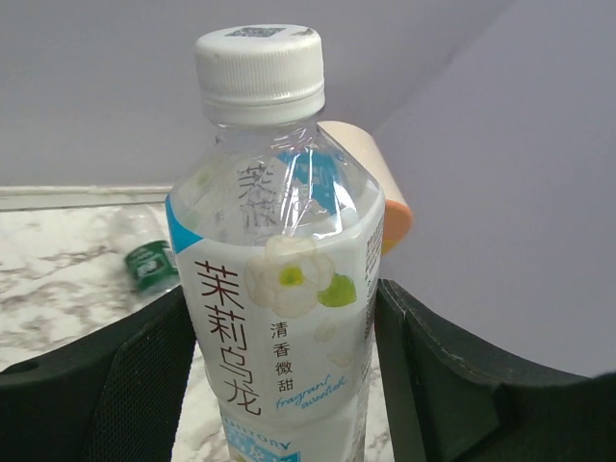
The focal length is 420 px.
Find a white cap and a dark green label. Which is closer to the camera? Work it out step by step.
White cap: at (259, 62), depth ~ 9.1 cm
Dark green label: at (148, 265), depth ~ 54.5 cm
Compare the depths: 9.1 < 54.5
Closer to the camera: white cap
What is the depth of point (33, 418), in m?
0.056
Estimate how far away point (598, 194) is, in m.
0.694
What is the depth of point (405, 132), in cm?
90.1
